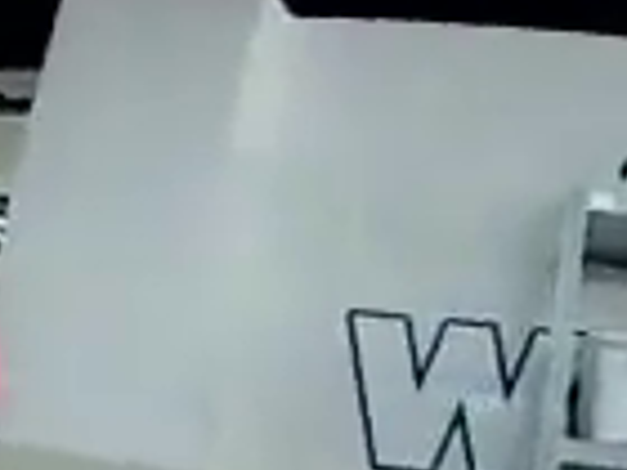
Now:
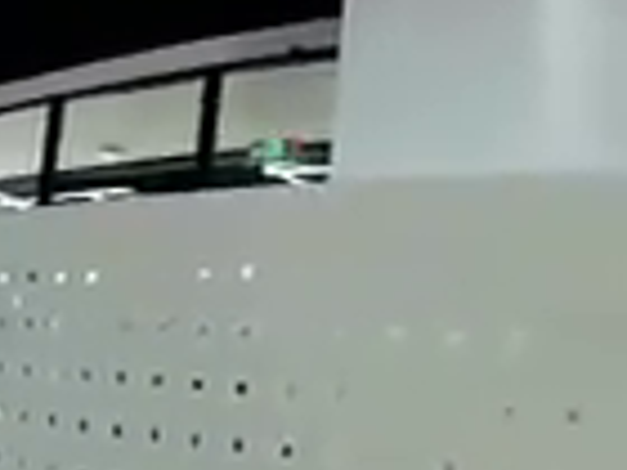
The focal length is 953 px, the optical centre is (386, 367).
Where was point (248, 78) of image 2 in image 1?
out of view
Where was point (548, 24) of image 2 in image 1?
[252, 106]
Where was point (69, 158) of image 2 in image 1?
out of view
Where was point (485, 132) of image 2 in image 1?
[168, 209]
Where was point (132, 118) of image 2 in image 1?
out of view
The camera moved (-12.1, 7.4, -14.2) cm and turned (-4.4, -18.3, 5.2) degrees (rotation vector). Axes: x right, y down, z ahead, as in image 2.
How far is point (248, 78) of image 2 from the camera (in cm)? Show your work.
Match in image 1: out of view, so can't triangulate
Depth ≈ 416.9 cm
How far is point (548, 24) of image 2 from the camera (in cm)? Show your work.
Match in image 1: (252, 106)
Lens distortion: too large to triangulate
Depth ≈ 282.4 cm
